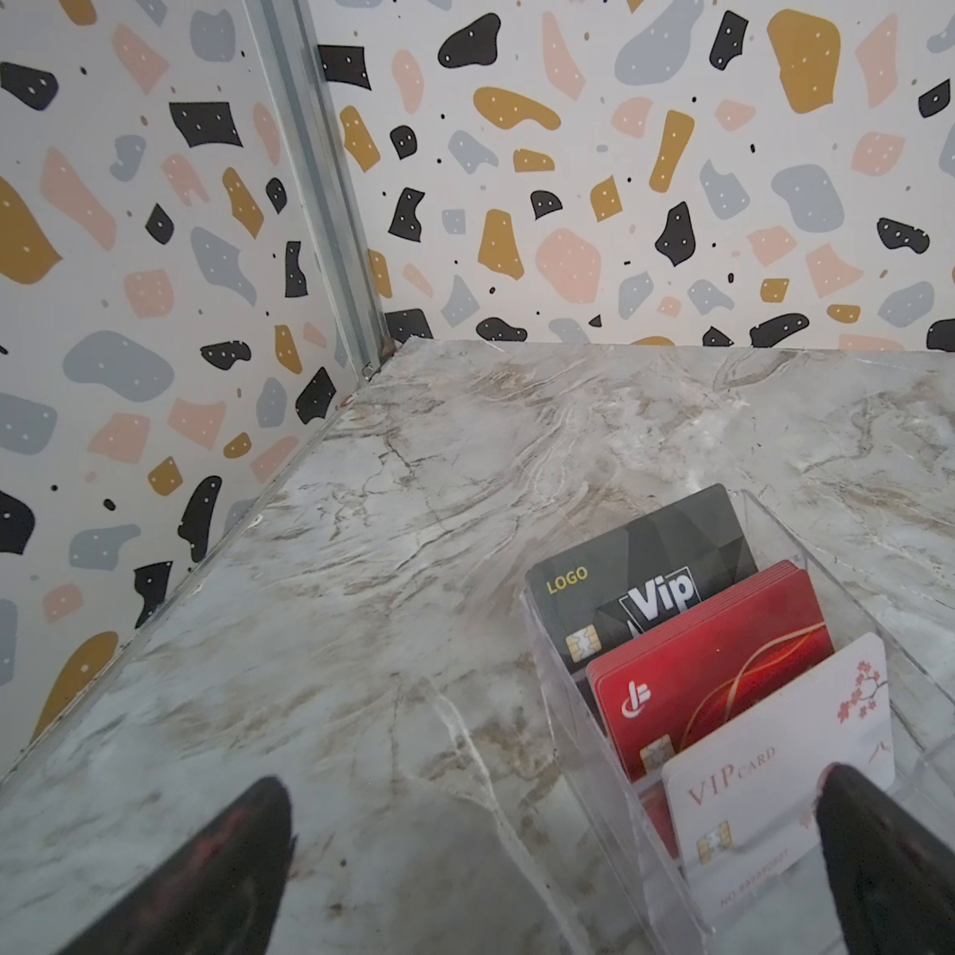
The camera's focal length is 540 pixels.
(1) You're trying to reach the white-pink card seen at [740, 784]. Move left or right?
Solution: right
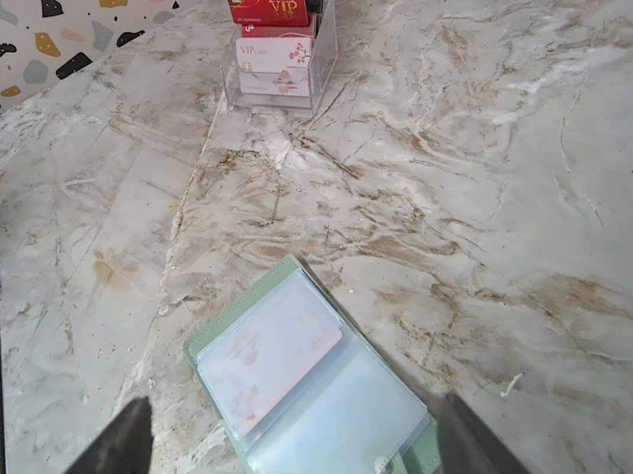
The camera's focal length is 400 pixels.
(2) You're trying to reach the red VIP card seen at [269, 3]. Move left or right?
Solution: left
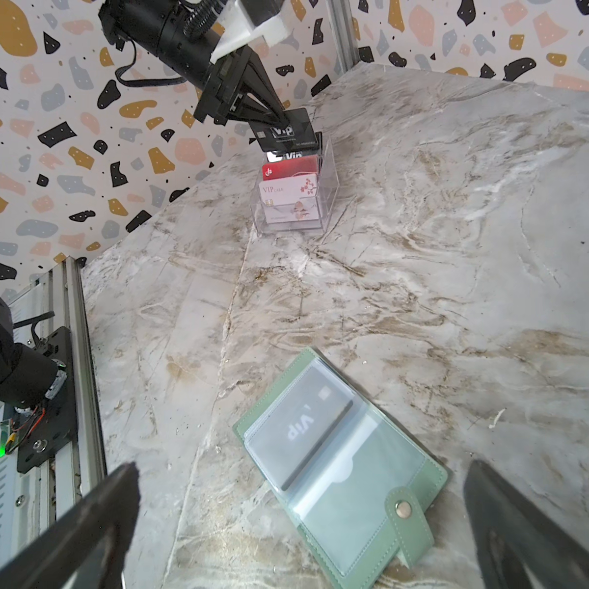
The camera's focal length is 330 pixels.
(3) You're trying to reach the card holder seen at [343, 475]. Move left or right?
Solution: right
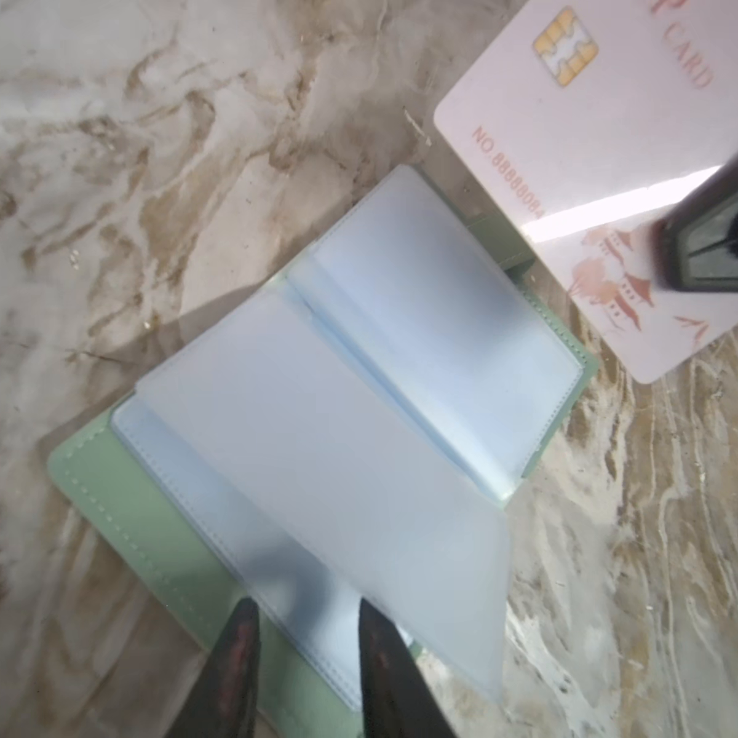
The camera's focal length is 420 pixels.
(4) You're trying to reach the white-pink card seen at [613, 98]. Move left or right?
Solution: right
